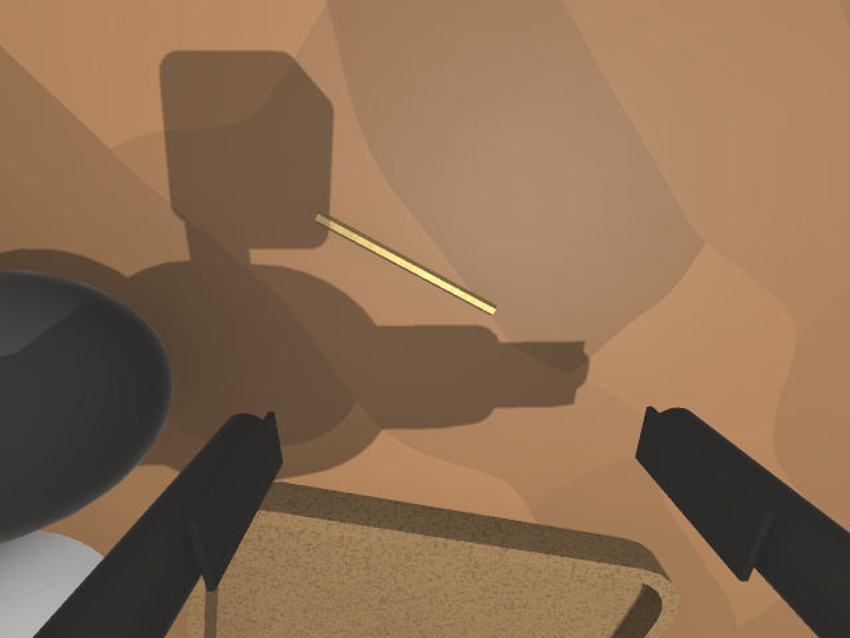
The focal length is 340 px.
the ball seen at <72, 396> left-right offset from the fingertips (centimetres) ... left: 8.6
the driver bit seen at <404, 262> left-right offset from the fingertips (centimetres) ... left: 1.5
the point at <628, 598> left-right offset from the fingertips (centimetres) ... right: 9.1
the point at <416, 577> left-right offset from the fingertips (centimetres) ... left: 1.3
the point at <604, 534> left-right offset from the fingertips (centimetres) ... right: 7.3
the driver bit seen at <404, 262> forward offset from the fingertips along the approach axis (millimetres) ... 32
